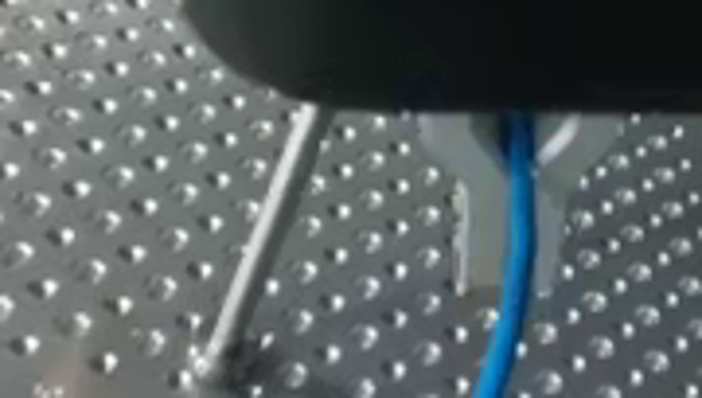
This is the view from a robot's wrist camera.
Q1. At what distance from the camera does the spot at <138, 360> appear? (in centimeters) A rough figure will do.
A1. 32 centimeters or so.

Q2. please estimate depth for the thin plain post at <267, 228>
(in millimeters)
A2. It's 289 millimeters away.

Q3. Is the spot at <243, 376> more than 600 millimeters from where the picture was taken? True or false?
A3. false

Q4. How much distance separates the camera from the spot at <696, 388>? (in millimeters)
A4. The camera is 376 millimeters from the spot at <696, 388>.

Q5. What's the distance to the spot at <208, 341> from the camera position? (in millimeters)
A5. About 328 millimeters.

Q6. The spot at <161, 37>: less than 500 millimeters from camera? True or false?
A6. true

